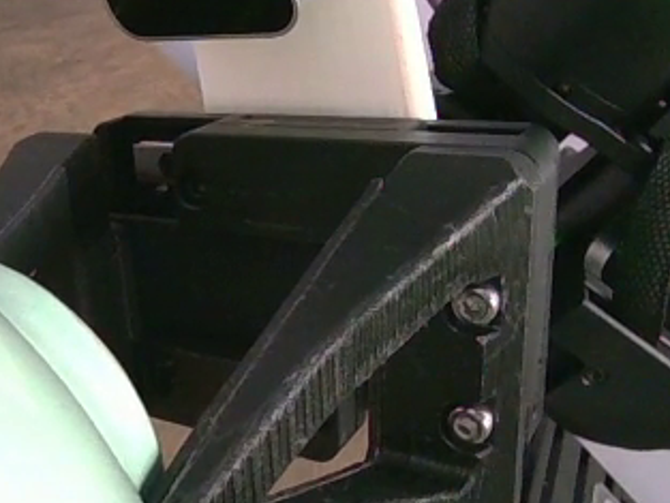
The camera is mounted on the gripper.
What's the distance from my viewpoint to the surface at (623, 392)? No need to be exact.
About 0.23 meters from the camera.

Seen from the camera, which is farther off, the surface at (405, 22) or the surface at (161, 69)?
That's the surface at (161, 69).

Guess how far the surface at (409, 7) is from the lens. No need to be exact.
0.16 meters, roughly.

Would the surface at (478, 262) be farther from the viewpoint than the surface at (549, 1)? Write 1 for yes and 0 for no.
0

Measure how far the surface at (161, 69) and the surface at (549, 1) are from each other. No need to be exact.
About 0.46 meters apart.

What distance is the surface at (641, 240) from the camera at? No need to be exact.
Somewhere near 0.22 meters.

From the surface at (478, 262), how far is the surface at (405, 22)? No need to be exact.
It's about 0.06 meters.

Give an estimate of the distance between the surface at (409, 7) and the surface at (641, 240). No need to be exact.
approx 0.09 meters

